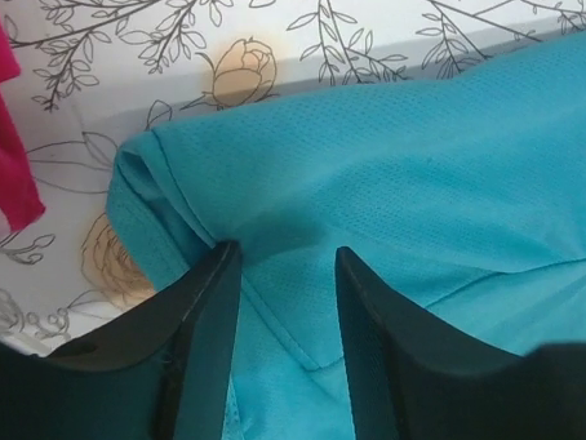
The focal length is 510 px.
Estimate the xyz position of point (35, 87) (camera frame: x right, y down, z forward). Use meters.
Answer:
(-0.060, -0.031, 0.115)

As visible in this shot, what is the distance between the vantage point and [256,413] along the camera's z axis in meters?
0.18

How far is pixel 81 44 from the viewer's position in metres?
0.11

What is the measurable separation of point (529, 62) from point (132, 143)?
116mm

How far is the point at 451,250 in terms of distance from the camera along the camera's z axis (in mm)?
170

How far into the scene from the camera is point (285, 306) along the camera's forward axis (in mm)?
163

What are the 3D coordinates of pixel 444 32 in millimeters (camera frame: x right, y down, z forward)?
(44, -55, 145)

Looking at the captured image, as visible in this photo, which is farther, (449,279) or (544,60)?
(449,279)

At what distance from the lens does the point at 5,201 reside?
104mm

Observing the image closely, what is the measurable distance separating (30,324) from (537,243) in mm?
168

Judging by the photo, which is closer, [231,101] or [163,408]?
[163,408]

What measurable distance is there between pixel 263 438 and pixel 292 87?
0.414 feet

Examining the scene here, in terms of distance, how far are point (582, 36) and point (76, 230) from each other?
0.16 metres

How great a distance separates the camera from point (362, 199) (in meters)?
0.15

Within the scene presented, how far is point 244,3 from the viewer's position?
0.12 meters

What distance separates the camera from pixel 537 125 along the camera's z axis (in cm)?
15.7

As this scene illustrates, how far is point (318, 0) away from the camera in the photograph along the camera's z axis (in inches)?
5.04

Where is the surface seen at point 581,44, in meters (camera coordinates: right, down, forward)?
(0.089, -0.054, 0.152)

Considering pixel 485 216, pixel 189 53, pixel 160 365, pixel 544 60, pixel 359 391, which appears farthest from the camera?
pixel 485 216

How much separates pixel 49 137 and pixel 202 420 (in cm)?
7.5

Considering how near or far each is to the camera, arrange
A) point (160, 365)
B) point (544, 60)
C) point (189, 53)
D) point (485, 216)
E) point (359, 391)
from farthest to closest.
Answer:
point (485, 216)
point (544, 60)
point (189, 53)
point (359, 391)
point (160, 365)

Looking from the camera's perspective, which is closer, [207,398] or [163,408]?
[163,408]

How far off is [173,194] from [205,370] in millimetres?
49
